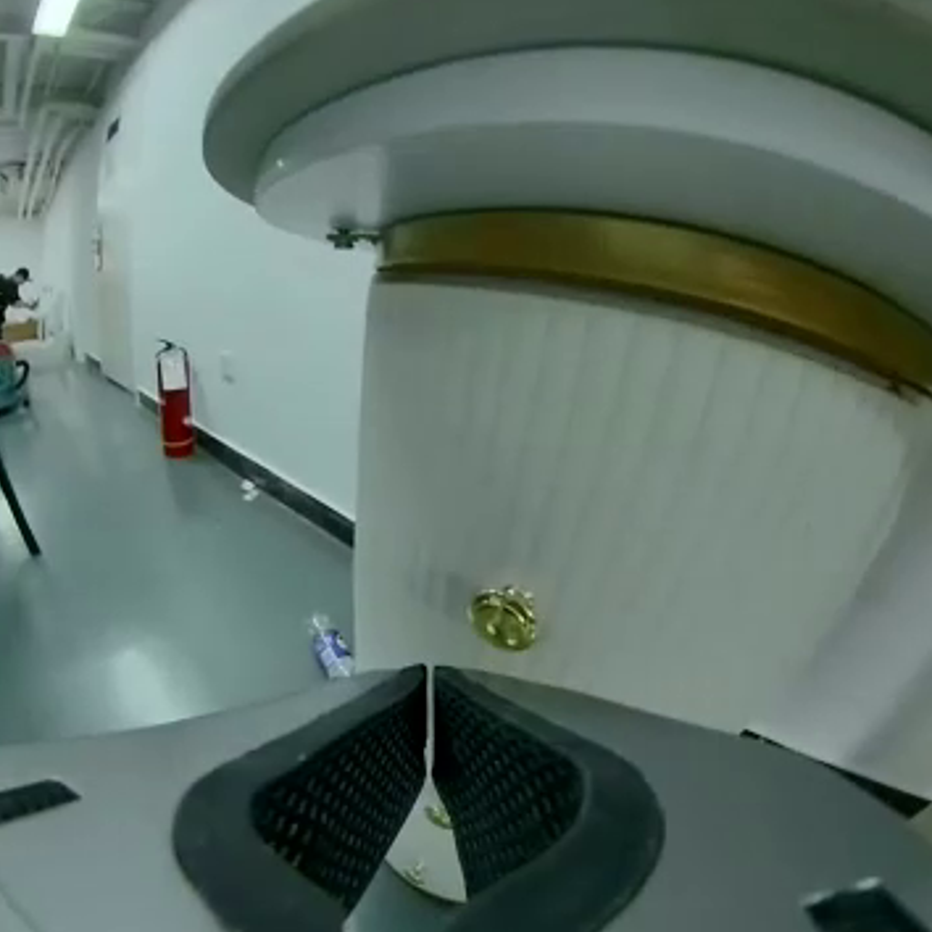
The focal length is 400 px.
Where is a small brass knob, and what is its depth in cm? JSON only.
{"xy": [501, 614], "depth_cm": 13.8}
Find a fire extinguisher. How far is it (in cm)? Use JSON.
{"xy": [175, 359], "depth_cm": 138.4}
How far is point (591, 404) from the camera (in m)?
0.109
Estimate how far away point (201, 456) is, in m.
1.606
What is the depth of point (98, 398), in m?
2.242
